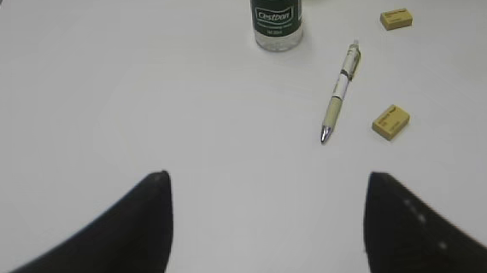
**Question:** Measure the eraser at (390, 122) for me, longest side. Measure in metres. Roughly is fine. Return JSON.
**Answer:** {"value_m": 0.03}

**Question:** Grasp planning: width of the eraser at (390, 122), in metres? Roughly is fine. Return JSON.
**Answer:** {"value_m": 0.02}

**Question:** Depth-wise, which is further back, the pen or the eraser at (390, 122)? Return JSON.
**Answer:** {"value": "pen"}

